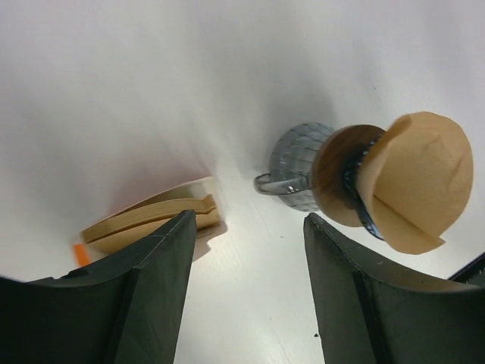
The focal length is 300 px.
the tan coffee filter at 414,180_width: 8.5 cm
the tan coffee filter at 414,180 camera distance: 23.3 cm
